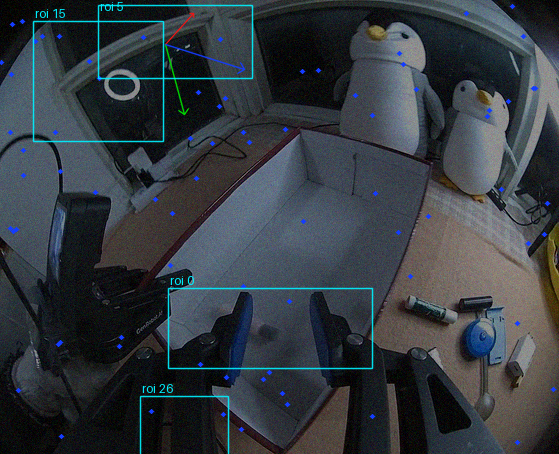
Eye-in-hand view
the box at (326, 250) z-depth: 275 mm
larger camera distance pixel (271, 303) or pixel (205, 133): Pixel (205, 133)
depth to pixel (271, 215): 312 mm
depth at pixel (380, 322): 211 mm
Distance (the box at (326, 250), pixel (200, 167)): 358 mm
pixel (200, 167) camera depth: 458 mm
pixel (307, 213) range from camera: 314 mm
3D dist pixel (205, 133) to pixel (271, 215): 408 mm
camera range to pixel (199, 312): 254 mm
